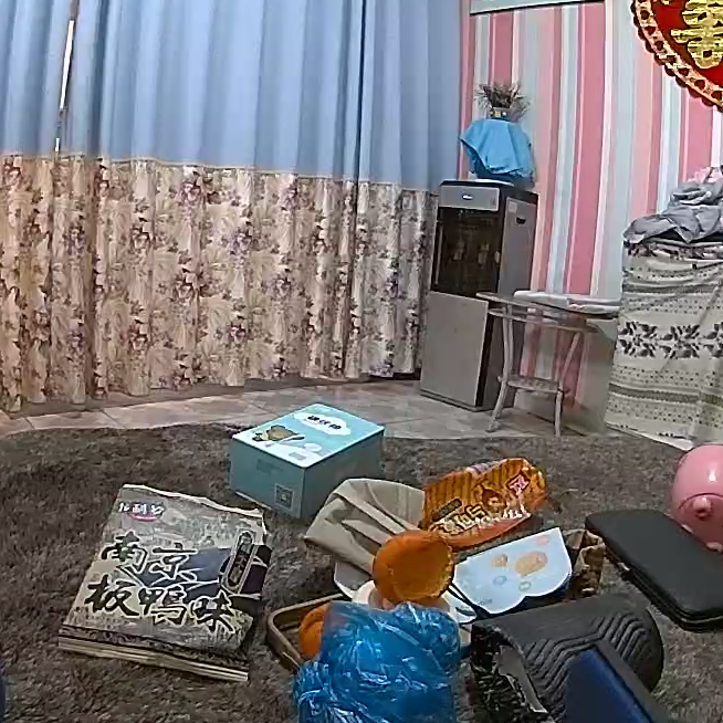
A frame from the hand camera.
> At a constant speed, which of the orange peel or the orange snack packet at (x=480, y=498) would the camera reach sooner if heading straight for it?
the orange peel
> Assuming grippers parked at each side edge of the image and the closer one picks things up, will the right gripper pick up the flat printed snack bag at (x=169, y=583)?
no
